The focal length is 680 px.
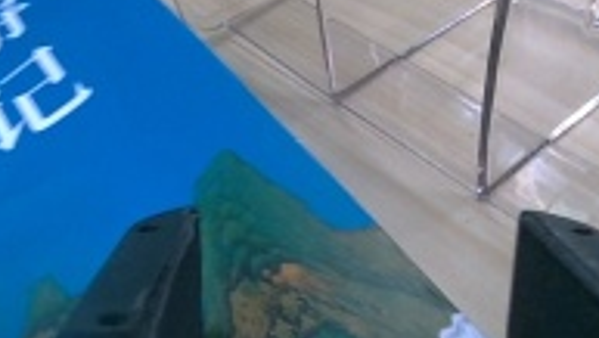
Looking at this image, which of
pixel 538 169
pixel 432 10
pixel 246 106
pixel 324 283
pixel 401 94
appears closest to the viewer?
pixel 324 283

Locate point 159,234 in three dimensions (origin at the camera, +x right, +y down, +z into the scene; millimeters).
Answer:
(-18, 8, 87)

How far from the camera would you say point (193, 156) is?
0.14 meters

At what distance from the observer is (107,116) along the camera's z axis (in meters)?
0.15

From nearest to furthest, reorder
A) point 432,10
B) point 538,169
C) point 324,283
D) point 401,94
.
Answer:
point 324,283, point 538,169, point 401,94, point 432,10

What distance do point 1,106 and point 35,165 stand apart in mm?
22

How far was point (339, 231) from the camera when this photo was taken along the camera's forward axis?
119 mm

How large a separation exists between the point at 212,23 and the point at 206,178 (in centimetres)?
22.7

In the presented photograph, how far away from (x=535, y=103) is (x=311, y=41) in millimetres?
107

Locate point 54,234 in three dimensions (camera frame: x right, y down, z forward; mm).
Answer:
(-48, 13, 132)

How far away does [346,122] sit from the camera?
0.28 metres

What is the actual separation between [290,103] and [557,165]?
11.3 centimetres

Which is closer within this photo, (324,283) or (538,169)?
(324,283)

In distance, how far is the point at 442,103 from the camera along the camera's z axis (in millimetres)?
285

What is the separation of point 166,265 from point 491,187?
0.19m

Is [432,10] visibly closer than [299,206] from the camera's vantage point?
No

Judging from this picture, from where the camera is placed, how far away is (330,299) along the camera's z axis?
0.375ft

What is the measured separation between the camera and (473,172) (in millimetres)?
257

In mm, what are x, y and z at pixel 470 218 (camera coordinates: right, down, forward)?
(61, 18, 242)

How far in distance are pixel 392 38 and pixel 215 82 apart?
0.19 m

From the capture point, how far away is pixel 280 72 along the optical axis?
1.026 ft

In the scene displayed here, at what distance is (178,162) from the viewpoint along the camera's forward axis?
13.7cm
